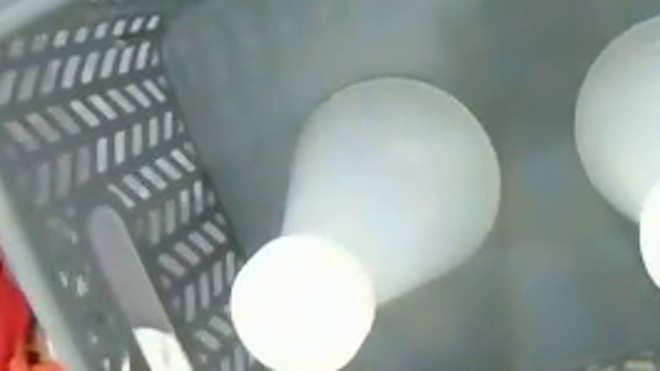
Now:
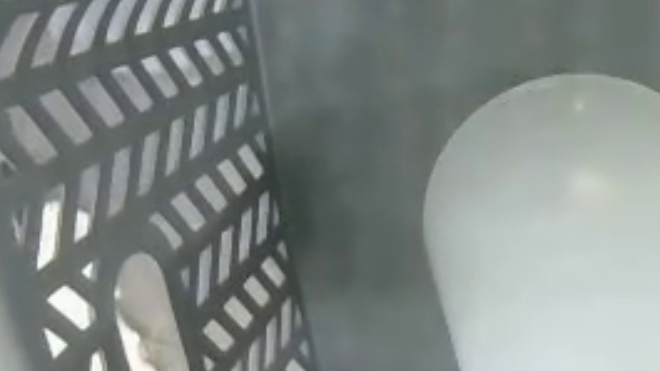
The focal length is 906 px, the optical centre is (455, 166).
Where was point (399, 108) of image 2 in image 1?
[270, 105]
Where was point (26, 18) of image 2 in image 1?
[10, 73]
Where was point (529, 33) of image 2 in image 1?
[334, 34]
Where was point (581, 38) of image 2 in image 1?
[366, 28]
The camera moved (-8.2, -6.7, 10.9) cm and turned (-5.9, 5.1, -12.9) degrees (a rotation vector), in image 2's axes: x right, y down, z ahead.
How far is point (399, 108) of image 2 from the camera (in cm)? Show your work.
In image 1: (270, 105)
Lens distortion: small
Without the rotation = (270, 105) rotated by (5.9, -5.1, 12.9) degrees = (211, -42)
Shift in x = 211 - 399 = -188 px
Pixels from centre = 211 - 455 = -244 px
Depth = (focal length * move right - pixels from centre * move ahead) / shift = (906 * (-8.2) - (-244) * 10.9) / (-188) = (-7429.2 - (-2659.6)) / (-188) = -4769.6 / (-188) = 25.4 cm
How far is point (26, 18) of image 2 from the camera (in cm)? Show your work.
In image 1: (10, 73)
Lens distortion: too large to triangulate
Depth by eye ~ 14.9 cm
